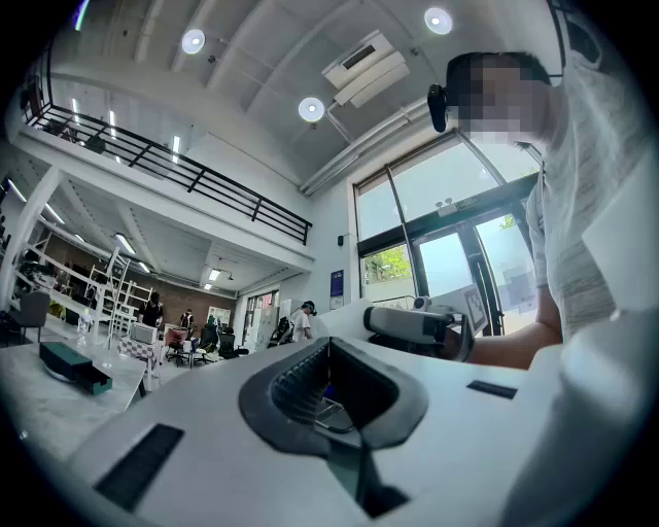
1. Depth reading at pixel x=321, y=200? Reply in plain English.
It's 4.04 metres away.
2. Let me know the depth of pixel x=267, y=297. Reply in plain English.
About 5.19 metres.
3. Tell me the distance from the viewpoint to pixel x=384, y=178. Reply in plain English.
Looks like 3.12 metres.
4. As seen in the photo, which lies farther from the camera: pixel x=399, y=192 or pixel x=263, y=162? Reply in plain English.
Pixel x=263, y=162 is the more distant one.
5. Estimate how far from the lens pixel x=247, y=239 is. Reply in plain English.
2.48 metres from the camera.
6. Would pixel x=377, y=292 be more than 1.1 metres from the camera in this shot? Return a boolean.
True
